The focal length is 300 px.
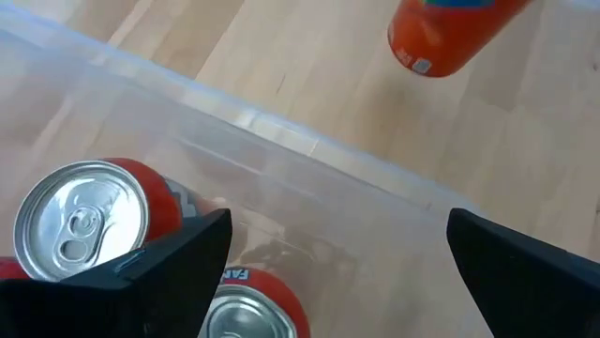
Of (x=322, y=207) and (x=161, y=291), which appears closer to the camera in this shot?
(x=161, y=291)

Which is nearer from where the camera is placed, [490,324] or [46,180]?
[490,324]

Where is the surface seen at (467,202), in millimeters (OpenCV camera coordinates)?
(138, 26, 253)

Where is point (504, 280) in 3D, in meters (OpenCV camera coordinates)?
(0.053, 0.028, 0.078)

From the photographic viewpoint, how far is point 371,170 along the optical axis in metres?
0.258

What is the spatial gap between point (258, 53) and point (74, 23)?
17.7cm

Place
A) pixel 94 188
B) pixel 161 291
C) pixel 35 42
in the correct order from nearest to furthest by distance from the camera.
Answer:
1. pixel 161 291
2. pixel 94 188
3. pixel 35 42

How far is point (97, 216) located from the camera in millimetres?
129

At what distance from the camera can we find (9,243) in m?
0.241

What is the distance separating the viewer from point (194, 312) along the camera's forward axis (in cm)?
8.1

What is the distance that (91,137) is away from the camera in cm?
26.0

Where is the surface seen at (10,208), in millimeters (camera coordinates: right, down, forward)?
(-240, 31, 247)

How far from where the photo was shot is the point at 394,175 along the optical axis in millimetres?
257

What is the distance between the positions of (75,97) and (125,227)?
209 millimetres

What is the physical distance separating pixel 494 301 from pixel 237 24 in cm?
29.1

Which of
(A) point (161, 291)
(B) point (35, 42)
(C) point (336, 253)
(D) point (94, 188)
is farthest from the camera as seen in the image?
(B) point (35, 42)

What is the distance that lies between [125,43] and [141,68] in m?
0.031

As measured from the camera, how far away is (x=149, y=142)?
0.260 m

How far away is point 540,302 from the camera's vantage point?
2.67 inches

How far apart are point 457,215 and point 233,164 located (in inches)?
7.58

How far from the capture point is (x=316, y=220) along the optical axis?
0.815ft

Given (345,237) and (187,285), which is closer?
(187,285)

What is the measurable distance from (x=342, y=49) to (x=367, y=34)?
0.094 feet
